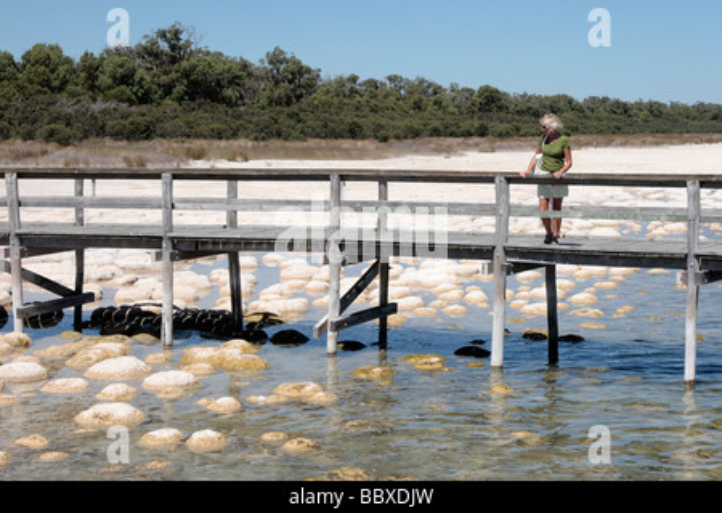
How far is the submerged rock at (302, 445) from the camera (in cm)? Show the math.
Edge pixels: (282, 445), (318, 444)
Physical size ≈ 36.1 cm
Size in pixels = √((318 - 282)² + (445 - 444)²) = 36 px
Focal length ≈ 1090 px
Depth = focal length × physical size / size in pixels = 1090 × 36.1 / 36 = 1093.0 cm
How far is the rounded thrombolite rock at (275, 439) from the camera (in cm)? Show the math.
Edge pixels: (259, 438), (289, 438)
Physical size ≈ 31.1 cm
Size in pixels = 289 - 259 = 30 px
Depth = focal length × physical size / size in pixels = 1090 × 31.1 / 30 = 1130.0 cm
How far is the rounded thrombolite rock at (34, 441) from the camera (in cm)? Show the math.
Edge pixels: (14, 441), (49, 441)
Physical size ≈ 35.0 cm
Size in pixels = 49 - 14 = 35 px
Depth = focal length × physical size / size in pixels = 1090 × 35.0 / 35 = 1090.0 cm
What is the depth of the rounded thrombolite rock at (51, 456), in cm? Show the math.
Edge pixels: (38, 456), (68, 456)
Physical size ≈ 29.1 cm
Size in pixels = 68 - 38 = 30 px
Depth = focal length × physical size / size in pixels = 1090 × 29.1 / 30 = 1057.3 cm
